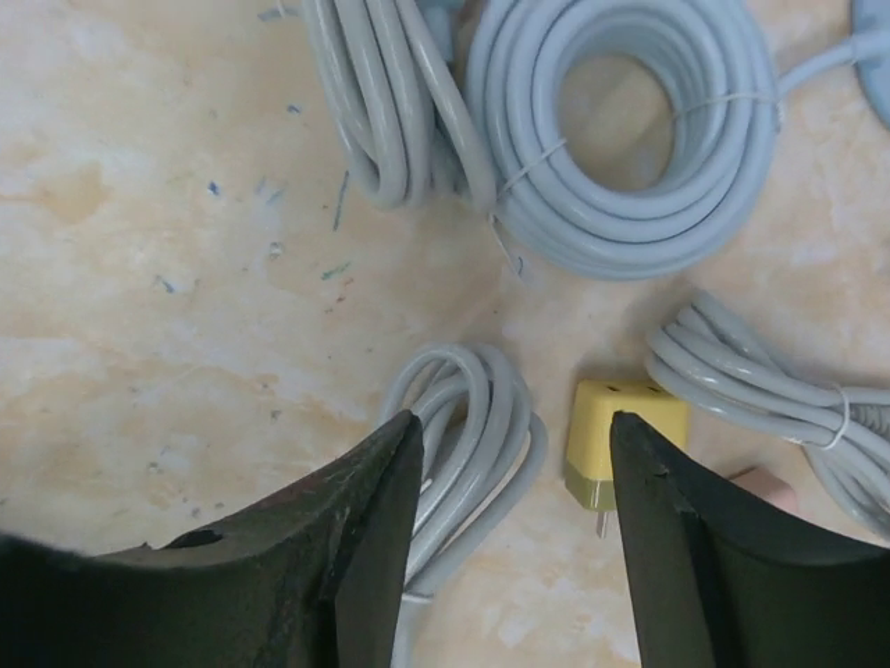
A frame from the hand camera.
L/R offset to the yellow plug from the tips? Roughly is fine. Just about 1 inch right.
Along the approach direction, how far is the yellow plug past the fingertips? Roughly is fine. Looks like 2 inches.
